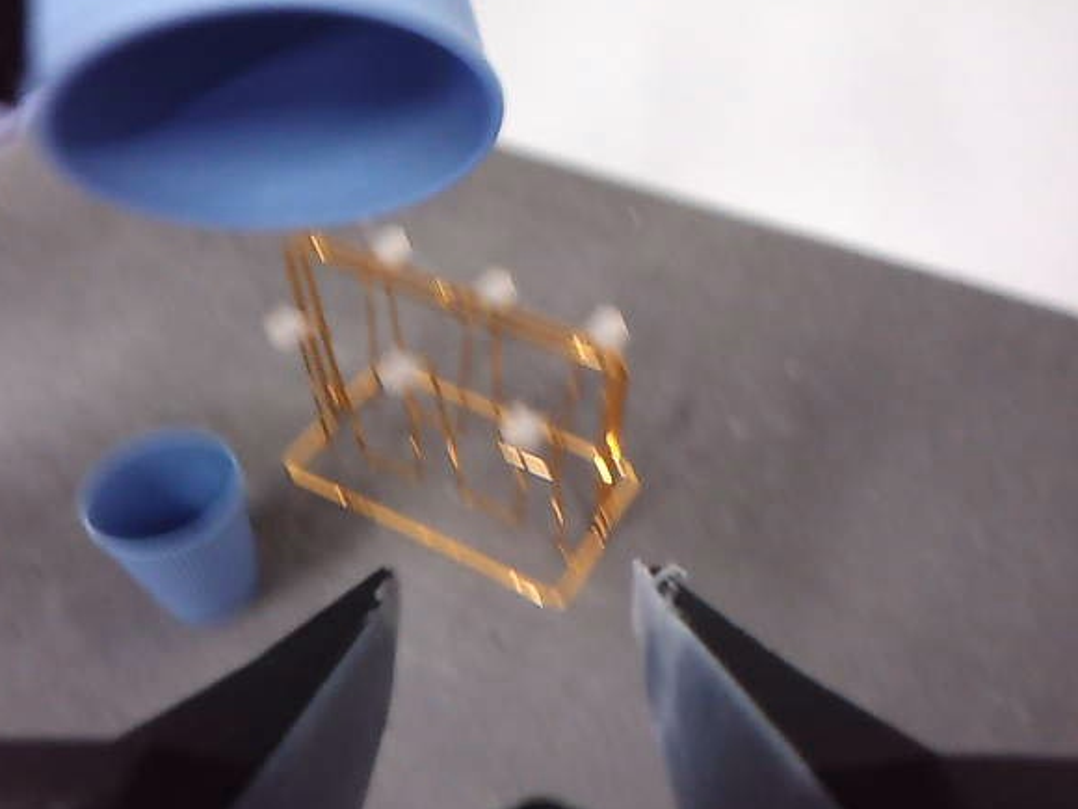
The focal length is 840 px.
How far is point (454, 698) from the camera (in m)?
0.493
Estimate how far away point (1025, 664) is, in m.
0.514
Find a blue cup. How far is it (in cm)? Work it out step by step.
Location: (164, 504)
Edge pixels: (115, 448), (255, 588)
Apparent span = sqrt((255 - 115)^2 + (588 - 448)^2) = 198 px
True span ≈ 11.8 cm
Depth = focal length * true span / apparent span = 840 * 11.8 / 198 = 50.1 cm
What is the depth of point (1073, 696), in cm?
50.1
